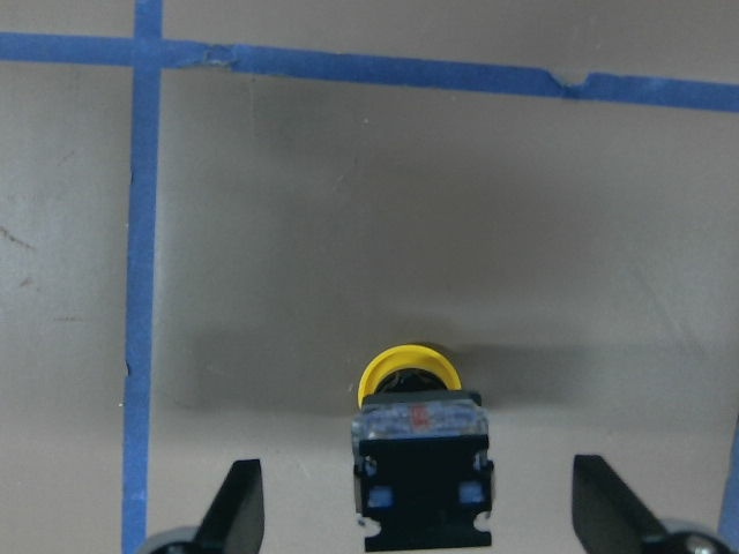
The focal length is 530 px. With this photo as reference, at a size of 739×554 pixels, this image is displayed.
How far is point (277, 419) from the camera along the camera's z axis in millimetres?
210

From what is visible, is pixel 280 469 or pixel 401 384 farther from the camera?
pixel 280 469

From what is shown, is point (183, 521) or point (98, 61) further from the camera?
point (183, 521)

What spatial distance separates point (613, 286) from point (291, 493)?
151 mm

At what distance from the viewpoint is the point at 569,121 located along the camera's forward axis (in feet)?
0.650

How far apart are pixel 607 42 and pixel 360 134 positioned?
0.097m

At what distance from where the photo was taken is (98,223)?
20.1cm

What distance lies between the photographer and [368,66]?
0.641ft

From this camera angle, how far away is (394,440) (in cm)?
14.7

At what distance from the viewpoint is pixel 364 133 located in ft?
0.649

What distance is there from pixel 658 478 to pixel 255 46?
0.752 ft

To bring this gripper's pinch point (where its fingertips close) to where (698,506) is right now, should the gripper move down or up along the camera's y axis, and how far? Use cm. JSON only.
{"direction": "down", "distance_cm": 3.5}

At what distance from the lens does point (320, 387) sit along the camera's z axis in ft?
0.685

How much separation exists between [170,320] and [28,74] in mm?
103

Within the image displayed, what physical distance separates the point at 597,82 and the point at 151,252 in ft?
0.584

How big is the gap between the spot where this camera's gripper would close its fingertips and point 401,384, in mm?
35

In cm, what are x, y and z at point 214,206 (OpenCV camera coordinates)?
(-6.0, -2.6, 20.1)

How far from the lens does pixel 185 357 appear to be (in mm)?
207

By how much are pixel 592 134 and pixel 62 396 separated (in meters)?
0.226

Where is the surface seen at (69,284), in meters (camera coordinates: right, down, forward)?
(-0.116, 0.003, 0.203)

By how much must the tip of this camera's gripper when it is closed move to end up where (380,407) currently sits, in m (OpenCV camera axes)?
(-0.010, -0.019, 0.000)

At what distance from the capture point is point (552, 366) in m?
0.209

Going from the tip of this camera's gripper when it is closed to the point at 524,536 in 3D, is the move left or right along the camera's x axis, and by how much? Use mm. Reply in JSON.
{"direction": "right", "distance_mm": 49}

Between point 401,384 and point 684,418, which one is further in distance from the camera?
point 684,418

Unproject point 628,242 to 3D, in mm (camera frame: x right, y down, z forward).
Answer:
(97, -13, 204)
